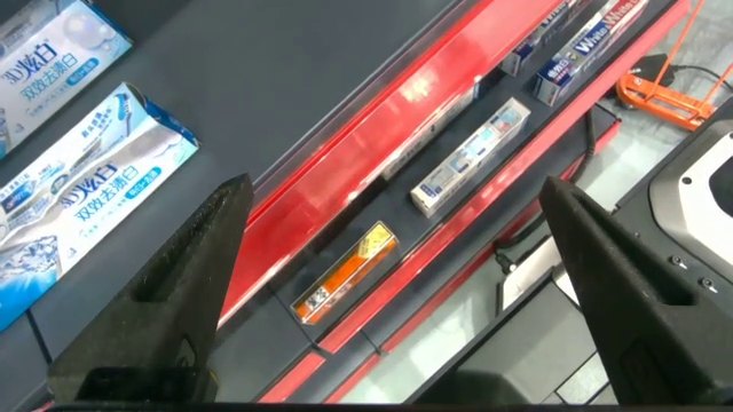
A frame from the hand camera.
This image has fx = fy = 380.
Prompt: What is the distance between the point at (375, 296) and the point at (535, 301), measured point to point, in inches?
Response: The vector from the point at (375, 296) to the point at (535, 301) has a length of 12.4 inches.

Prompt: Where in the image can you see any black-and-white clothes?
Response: I don't see any black-and-white clothes in this image.

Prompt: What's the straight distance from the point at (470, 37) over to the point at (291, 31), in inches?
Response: The real-world distance between the point at (470, 37) and the point at (291, 31) is approximately 4.3 inches.

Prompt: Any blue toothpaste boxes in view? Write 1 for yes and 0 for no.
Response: 1

